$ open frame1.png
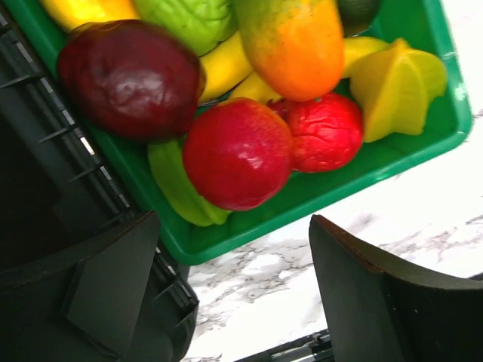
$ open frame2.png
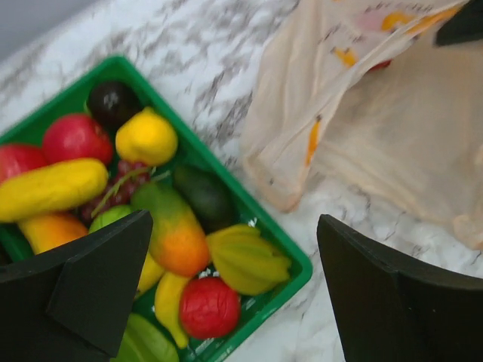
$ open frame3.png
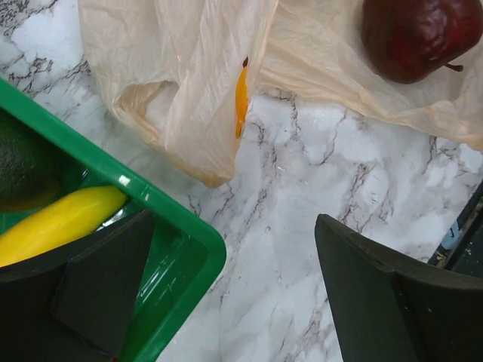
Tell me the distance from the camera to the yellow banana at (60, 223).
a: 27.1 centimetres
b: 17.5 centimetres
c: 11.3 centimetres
b: 17.5 centimetres
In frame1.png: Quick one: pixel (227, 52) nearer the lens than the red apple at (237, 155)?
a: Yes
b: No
b: No
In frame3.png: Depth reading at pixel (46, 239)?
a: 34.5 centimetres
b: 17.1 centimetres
b: 17.1 centimetres
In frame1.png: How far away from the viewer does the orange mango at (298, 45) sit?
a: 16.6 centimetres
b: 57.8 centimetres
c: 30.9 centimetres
a: 16.6 centimetres
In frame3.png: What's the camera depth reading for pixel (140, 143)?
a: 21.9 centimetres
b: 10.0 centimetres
a: 21.9 centimetres
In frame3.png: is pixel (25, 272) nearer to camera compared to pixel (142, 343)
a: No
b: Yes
b: Yes
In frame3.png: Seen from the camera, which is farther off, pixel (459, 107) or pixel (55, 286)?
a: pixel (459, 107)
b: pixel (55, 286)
a: pixel (459, 107)
